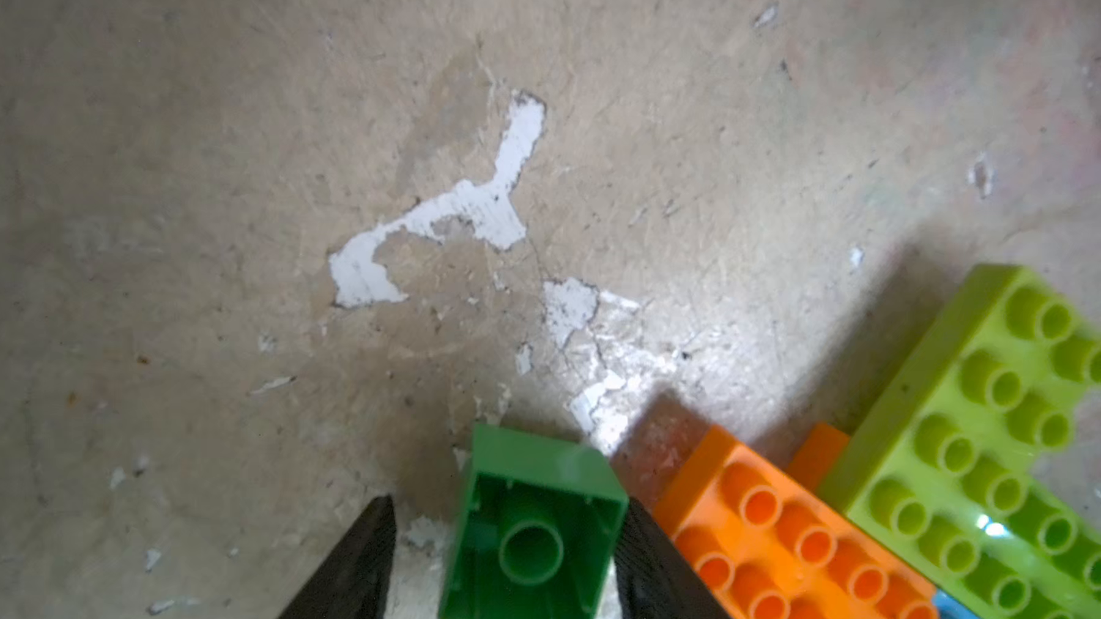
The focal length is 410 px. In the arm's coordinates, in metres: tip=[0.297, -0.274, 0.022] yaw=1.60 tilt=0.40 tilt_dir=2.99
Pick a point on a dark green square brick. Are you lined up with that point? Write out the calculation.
Dark green square brick: pixel (530, 556)
Spot straight below the gripper: (508, 523)
Gap right in the picture: about 0.004 m
Gap up in the picture: about 0.000 m
Picture right, in the arm's axes = (cos(yaw), sin(yaw)) = (cos(1.60), sin(1.60)) = (-0.029, 1.000)
Picture up, in the arm's axes = (-sin(yaw), cos(yaw)) = (-1.000, -0.029)
Move = gap right * picture right + gap up * picture up = 0.004 * (-0.029, 1.000) + 0.000 * (-1.000, -0.029) = (0.000, 0.004) m
New position = tip + move = (0.297, -0.274) + (0.000, 0.004) = (0.297, -0.270) m
Distance to move = sqrt(0.000^2 + 0.004^2) = 0.004 m
Lined up (within 0.02 m)? 0.004 < 0.02, so yes
